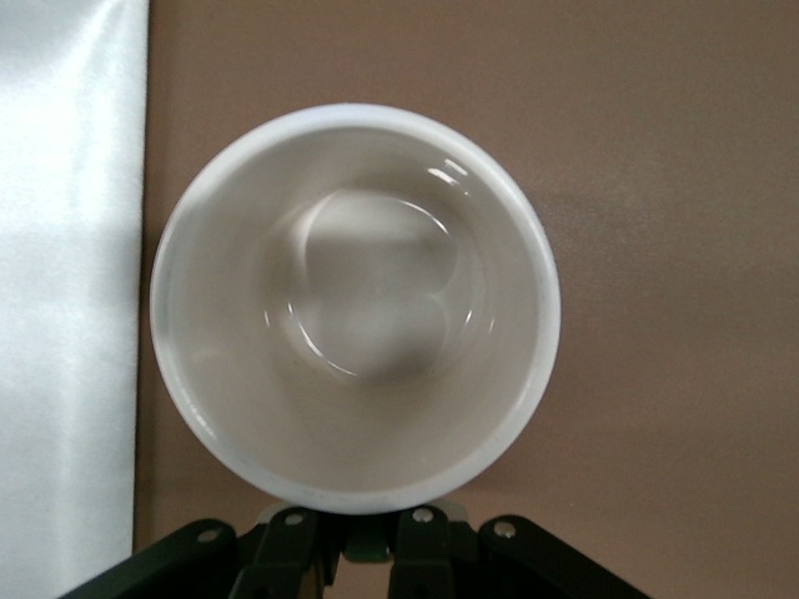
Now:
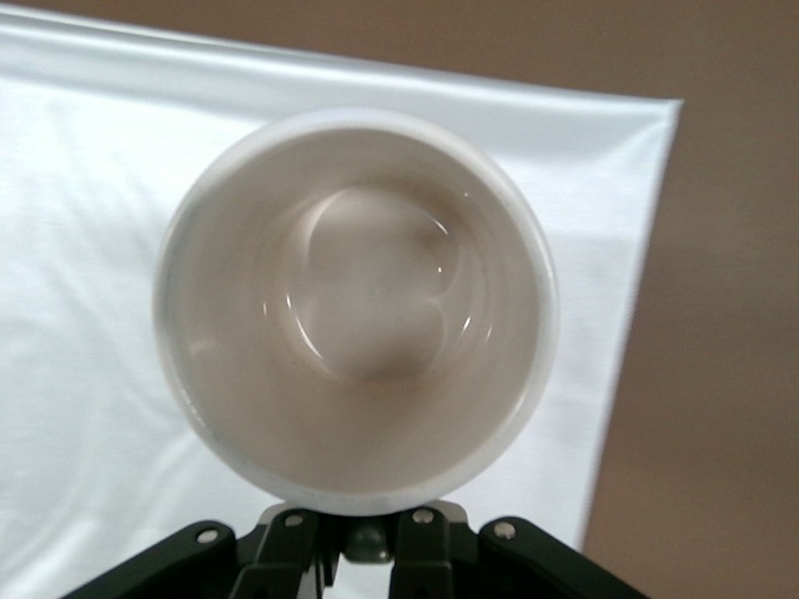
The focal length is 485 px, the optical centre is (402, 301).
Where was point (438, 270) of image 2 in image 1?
moved
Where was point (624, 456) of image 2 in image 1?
[219, 502]
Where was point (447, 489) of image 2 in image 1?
moved
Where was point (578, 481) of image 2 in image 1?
hidden
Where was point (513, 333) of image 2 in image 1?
moved
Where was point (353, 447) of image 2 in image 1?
moved
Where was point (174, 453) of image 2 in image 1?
out of view
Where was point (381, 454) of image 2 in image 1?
moved
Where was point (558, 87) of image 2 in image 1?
out of view
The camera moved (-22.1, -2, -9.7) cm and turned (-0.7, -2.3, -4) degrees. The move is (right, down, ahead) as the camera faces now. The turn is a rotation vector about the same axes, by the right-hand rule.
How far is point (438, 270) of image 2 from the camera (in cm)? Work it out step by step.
In image 1: it moved, so can't triangulate
Depth by eye ≈ 18.3 cm
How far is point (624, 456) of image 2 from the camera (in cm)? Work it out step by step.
In image 1: (219, 502)
Lens distortion: small
Without the rotation = (219, 502) rotated by (0.7, 2.3, 4) degrees = (229, 480)
Shift in x = 229 - 624 = -395 px
Pixels from centre = 229 - 402 = -173 px
Depth = (focal length * move right - pixels from centre * move ahead) / shift = (485 * (-22.1) - (-173) * (-9.7)) / (-395) = (-10718.5 - 1678.1) / (-395) = -12396.6 / (-395) = 31.4 cm
